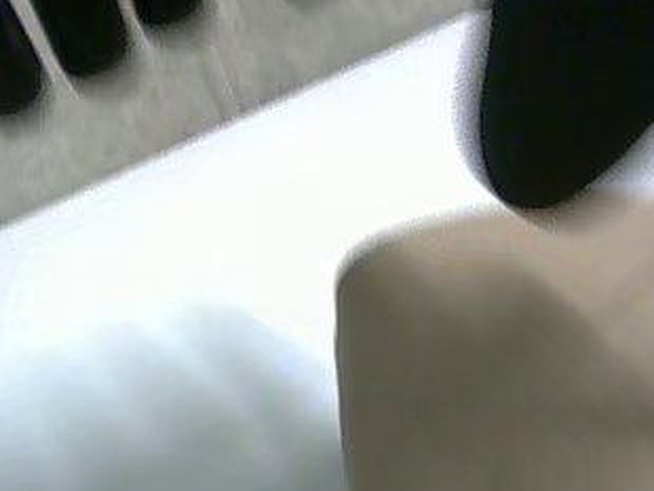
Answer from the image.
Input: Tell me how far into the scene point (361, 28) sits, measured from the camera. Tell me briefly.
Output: Estimated at 580 millimetres.
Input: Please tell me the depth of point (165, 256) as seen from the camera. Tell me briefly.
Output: Approximately 341 millimetres.
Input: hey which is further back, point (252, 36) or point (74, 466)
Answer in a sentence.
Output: Point (252, 36) lies farther out.
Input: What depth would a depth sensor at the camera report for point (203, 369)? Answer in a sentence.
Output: Point (203, 369) sits about 241 millimetres away.
